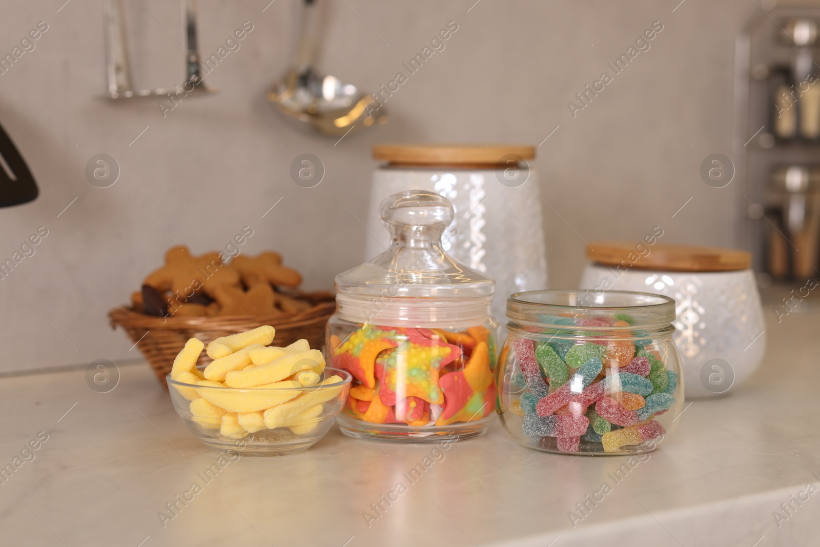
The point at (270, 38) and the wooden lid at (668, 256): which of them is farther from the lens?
The point at (270, 38)
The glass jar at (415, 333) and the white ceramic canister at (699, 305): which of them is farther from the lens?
The white ceramic canister
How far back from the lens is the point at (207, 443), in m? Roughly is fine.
0.73 meters
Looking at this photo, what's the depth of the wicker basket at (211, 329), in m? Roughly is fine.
0.82 meters
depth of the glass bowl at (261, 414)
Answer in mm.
717 millimeters
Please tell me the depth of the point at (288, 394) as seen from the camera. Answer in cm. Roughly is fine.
71 centimeters
